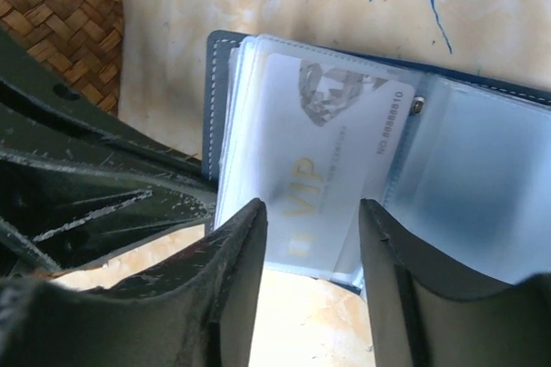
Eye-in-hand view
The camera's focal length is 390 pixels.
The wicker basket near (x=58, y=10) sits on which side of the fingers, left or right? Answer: left
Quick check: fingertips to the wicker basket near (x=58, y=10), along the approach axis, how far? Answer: 104 millimeters
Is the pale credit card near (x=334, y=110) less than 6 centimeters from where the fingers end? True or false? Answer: true
